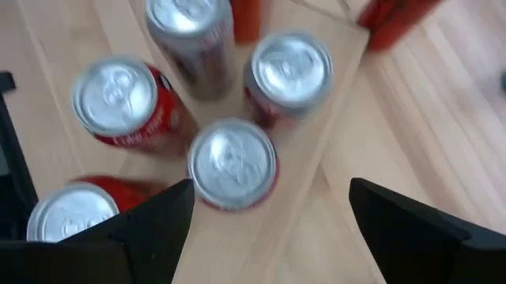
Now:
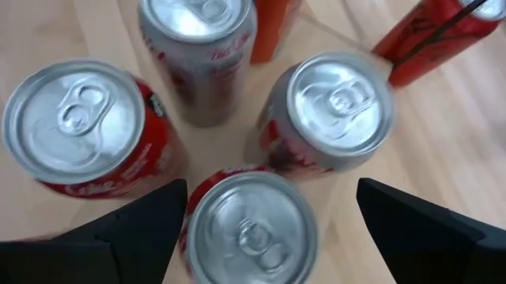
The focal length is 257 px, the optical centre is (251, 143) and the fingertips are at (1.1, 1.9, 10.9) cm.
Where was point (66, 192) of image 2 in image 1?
[113, 142]
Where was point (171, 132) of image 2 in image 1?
[177, 101]
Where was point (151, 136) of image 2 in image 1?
[163, 104]
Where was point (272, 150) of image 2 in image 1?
[252, 109]
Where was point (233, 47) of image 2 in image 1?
[215, 36]
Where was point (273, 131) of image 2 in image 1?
[248, 95]
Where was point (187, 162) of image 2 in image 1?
[196, 128]
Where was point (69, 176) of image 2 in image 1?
[114, 131]
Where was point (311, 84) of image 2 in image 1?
[271, 57]
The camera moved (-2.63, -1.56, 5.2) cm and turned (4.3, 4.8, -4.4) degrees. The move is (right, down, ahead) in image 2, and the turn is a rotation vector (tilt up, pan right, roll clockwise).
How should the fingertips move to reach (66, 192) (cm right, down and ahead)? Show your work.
In image 1: (113, 142)
Lens distortion: small
Corrected for the turn = (113, 142) rotated by (-4.3, -4.8, 4.4) degrees = (84, 150)
Shift in y = 150 - 192 = -42 px
Pixels from centre = 150 - 143 = 7 px
Depth = (focal length * move down - pixels from centre * move ahead) / shift = (257 * (-1.56) - 7 * 5.2) / (-42) = (-400.92 - 36.4) / (-42) = -437.32 / (-42) = 10.4 cm
Right of the camera = (x - centre x) * depth / focal length = (66 - 251) * 10.4 / 257 = -7.5 cm
Down from the camera = (y - centre y) * depth / focal length = (192 - 143) * 10.4 / 257 = 2.0 cm
From the fingertips = (right, down, depth) - fingertips = (-7.5, 2.0, 10.4) - (1.1, 1.9, 10.9) = (-8.6, 0.1, -0.5) cm
Between the fingers? no
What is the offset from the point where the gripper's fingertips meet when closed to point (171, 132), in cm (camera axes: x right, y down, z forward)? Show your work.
In image 1: (177, 101)
Lens distortion: small
Corrected for the turn = (177, 101) rotated by (-4.3, -4.8, 4.4) degrees = (157, 113)
Shift in y = 113 - 132 = -19 px
Pixels from centre = 113 - 143 = -30 px
Depth = (focal length * move down - pixels from centre * move ahead) / shift = (257 * (-1.56) - (-30) * 5.2) / (-19) = (-400.92 - (-156)) / (-19) = -244.92 / (-19) = 12.9 cm
Right of the camera = (x - centre x) * depth / focal length = (171 - 251) * 12.9 / 257 = -4.0 cm
Down from the camera = (y - centre y) * depth / focal length = (132 - 143) * 12.9 / 257 = -0.6 cm
From the fingertips = (right, down, depth) - fingertips = (-4.0, -0.6, 12.9) - (1.1, 1.9, 10.9) = (-5.1, -2.5, 2.0) cm
Between the fingers? no
